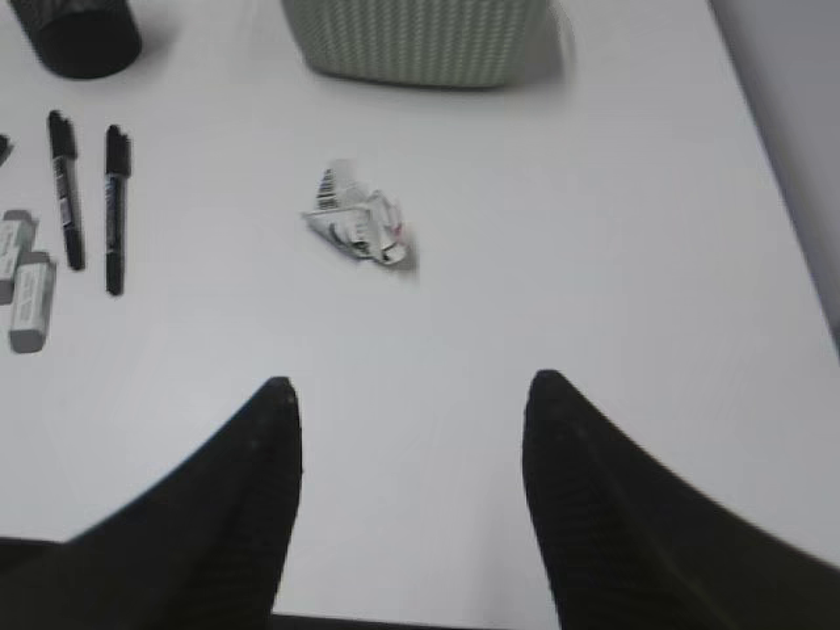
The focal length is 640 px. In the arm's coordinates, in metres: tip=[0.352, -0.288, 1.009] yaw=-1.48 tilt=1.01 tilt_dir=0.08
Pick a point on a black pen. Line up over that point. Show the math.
Black pen: at (62, 141)
Spot straight below the gripper: (401, 605)
Gap right in the picture ≈ -0.230 m
Gap up in the picture ≈ 0.289 m
Picture right, in the arm's axes = (cos(yaw), sin(yaw)) = (cos(-1.48), sin(-1.48)) = (0.091, -0.996)
Picture up, in the arm's axes = (-sin(yaw), cos(yaw)) = (0.996, 0.091)
Move = gap right × picture right + gap up × picture up = -0.230 × (0.091, -0.996) + 0.289 × (0.996, 0.091) = (0.267, 0.255) m
Goal = tip + move = (0.352, -0.288) + (0.267, 0.255) = (0.619, -0.033) m
Distance to move = √(0.267² + 0.255²) = 0.369 m
Lined up before the move (within 0.02 m)? 0.369 ≥ 0.02, so no
